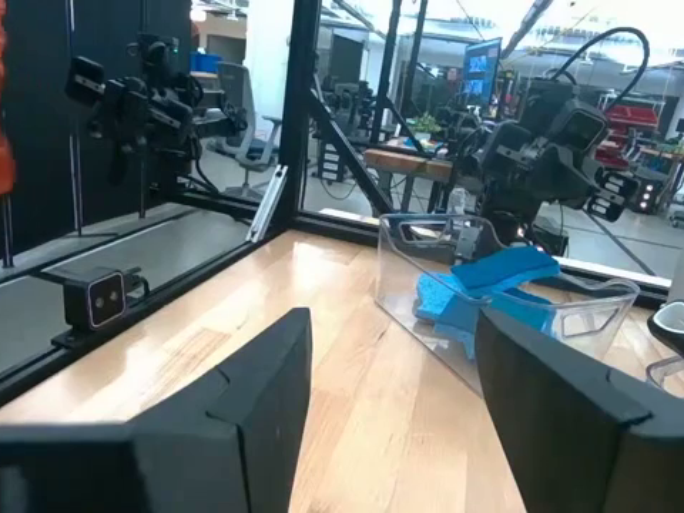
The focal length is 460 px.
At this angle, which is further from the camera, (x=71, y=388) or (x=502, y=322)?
(x=71, y=388)

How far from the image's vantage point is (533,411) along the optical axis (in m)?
0.079

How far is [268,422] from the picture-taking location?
0.071m

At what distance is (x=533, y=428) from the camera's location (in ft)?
0.259

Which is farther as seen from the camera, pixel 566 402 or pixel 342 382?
pixel 342 382

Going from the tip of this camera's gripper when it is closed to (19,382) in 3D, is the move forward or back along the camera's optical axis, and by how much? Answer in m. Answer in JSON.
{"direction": "forward", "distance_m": 0.256}

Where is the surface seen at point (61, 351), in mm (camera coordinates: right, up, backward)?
(-247, -84, -406)

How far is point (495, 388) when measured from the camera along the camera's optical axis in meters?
0.095

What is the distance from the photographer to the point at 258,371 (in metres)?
0.074

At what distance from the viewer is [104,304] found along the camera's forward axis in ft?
1.448

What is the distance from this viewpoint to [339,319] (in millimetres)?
501

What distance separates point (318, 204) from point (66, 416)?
632 millimetres

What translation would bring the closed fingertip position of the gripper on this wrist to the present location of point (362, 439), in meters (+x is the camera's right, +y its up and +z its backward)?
(0.004, -0.111, -0.218)

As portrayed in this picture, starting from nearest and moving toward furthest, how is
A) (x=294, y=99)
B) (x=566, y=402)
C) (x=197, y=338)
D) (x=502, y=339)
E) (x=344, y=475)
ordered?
(x=566, y=402), (x=502, y=339), (x=344, y=475), (x=197, y=338), (x=294, y=99)

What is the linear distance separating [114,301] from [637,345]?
577 mm

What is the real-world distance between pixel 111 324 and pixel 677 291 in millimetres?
693

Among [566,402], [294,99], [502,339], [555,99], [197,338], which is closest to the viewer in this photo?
[566,402]

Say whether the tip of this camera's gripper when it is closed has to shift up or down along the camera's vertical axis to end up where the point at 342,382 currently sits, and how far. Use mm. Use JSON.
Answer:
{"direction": "down", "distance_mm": 89}

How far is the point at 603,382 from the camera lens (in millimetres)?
69

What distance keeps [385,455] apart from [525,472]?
0.250 meters

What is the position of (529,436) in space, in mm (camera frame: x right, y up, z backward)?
(33, -32, -81)

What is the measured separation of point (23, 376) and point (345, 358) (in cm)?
26.6

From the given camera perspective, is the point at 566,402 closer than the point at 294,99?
Yes

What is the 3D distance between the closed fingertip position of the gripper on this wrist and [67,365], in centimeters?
39.2

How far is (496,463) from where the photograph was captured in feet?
1.049

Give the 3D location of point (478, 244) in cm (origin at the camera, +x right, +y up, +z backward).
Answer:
(16.5, 1.5, -56.4)
